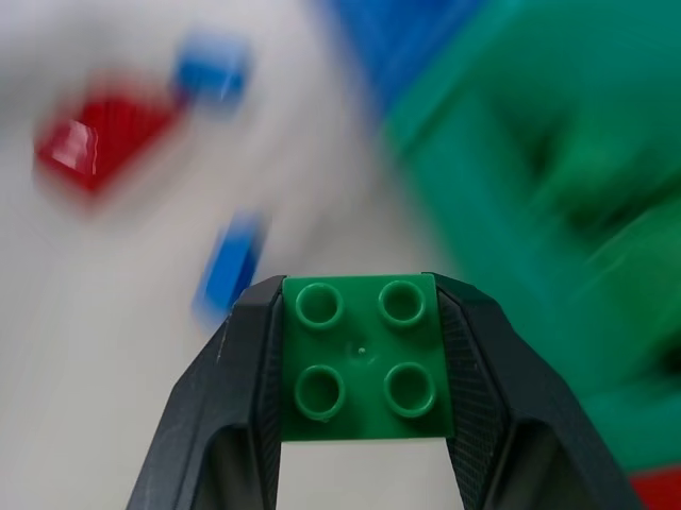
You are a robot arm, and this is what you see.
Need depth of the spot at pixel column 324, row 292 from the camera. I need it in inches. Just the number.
3.4
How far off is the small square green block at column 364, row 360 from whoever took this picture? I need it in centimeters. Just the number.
8.1
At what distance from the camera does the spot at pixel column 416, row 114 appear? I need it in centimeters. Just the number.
13.7
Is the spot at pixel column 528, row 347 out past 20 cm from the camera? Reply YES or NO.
NO
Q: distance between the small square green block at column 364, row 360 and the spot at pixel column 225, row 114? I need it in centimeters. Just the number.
15.7
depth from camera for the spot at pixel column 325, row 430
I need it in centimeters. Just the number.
7.8
